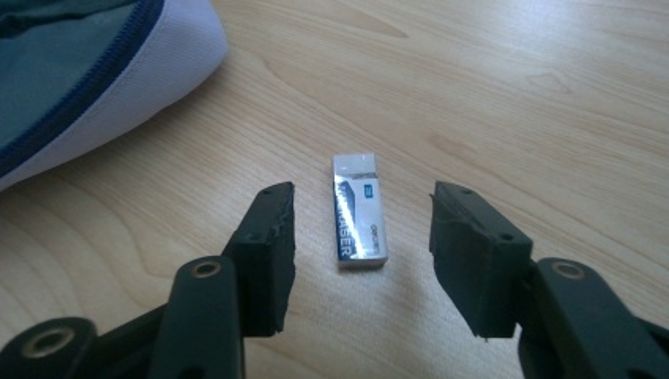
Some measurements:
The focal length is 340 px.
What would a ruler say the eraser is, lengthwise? 0.043 m
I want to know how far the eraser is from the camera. 0.128 m
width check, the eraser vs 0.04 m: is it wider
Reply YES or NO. NO
